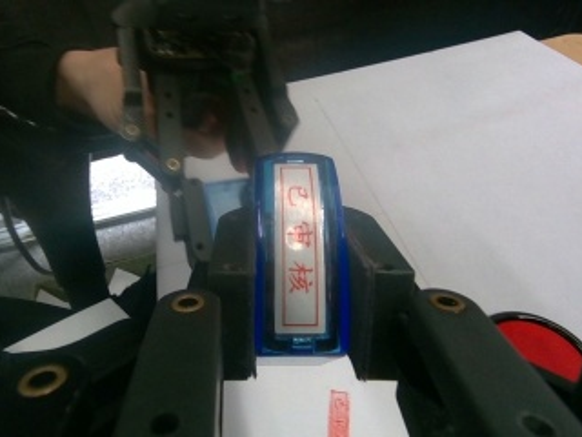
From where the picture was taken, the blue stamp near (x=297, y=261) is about 8 cm away.
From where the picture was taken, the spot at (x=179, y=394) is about 5 cm away.
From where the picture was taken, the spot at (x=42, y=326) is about 33 cm away.
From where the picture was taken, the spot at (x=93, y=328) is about 33 cm away.
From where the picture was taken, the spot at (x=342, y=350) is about 8 cm away.
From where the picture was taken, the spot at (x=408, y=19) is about 113 cm away.
